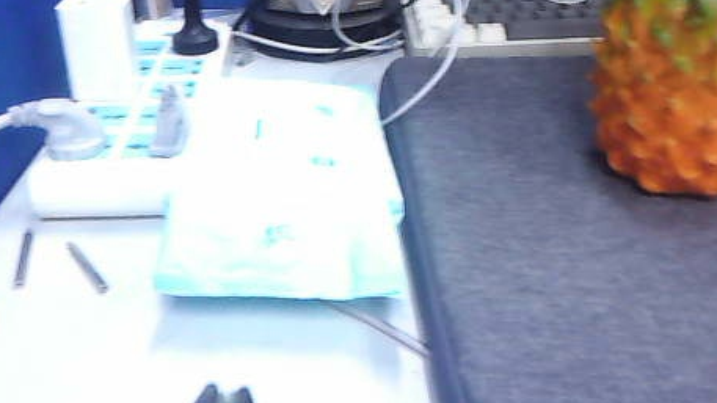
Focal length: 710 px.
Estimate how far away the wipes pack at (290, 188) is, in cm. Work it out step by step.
True size ≈ 11.1 cm
Endpoints: (176, 186), (399, 191)
Size in pixels = √((399 - 176)² + (191 - 186)²) = 223 px
Depth = focal length · true size / size in pixels = 710 · 11.1 / 223 = 35.3 cm
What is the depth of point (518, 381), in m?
0.27
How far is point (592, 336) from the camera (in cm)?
29.4
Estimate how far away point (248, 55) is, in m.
0.65
